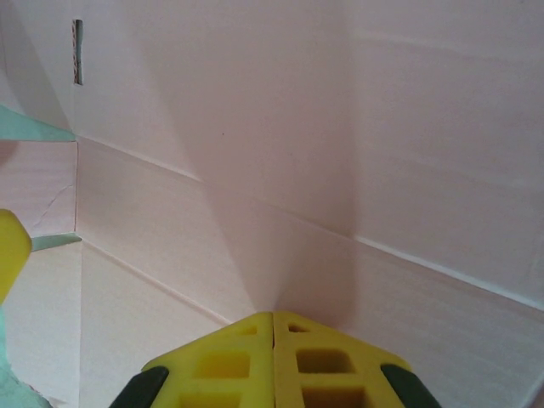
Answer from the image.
how far is the spot at (138,127) from the paper box at pixel (255,153) in real life

0.043 m

So how far away from us is the paper box at pixel (255,153) in this picture?

0.088 m

Does the spot at (67,324) fall at a range of less than 0.35 m from the camera? (Y/N)

Y

Which of the spot at (138,127) and the spot at (357,263) is at the greater distance from the camera?

the spot at (138,127)

I need the actual distance from the spot at (93,130) to the spot at (41,36), not the on-screen one.

0.041 m

